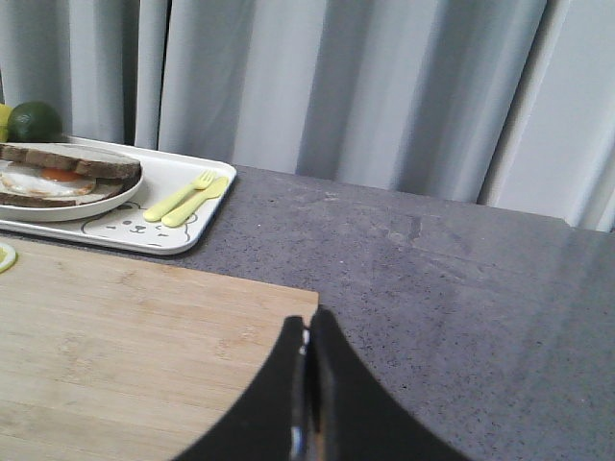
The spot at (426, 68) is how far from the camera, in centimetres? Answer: About 69.2 centimetres.
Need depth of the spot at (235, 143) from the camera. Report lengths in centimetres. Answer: About 79.7 centimetres.
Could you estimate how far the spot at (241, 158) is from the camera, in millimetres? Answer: About 799 millimetres.
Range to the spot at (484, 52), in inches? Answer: About 27.1 inches.
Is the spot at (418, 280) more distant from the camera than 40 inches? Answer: No.
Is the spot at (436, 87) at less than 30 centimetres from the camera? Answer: No.
